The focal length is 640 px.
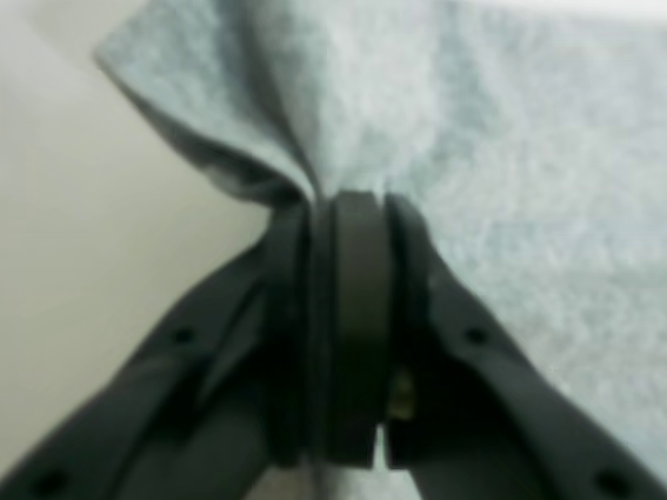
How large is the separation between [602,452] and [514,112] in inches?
4.24

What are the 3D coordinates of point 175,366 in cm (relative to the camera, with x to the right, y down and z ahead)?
(-2.0, 1.5, 7.9)

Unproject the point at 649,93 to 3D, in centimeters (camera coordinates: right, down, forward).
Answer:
(7.9, -3.9, 16.1)

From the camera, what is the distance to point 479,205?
0.497ft

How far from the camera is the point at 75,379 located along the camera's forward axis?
168mm

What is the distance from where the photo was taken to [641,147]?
6.22 inches

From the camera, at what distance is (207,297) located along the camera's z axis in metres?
0.10

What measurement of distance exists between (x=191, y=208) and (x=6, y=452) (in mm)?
81

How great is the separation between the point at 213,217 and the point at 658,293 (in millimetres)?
112

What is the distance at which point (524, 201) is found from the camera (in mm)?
153

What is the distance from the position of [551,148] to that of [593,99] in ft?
0.06

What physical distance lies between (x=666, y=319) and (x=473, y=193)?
2.20 inches

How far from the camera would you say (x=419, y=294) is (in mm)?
95

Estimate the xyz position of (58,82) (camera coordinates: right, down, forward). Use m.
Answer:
(-0.073, -0.044, 0.172)

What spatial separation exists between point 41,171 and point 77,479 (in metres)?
0.13

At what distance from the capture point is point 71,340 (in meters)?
0.17

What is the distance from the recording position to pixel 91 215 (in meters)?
0.17

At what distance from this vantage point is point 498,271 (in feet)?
0.49
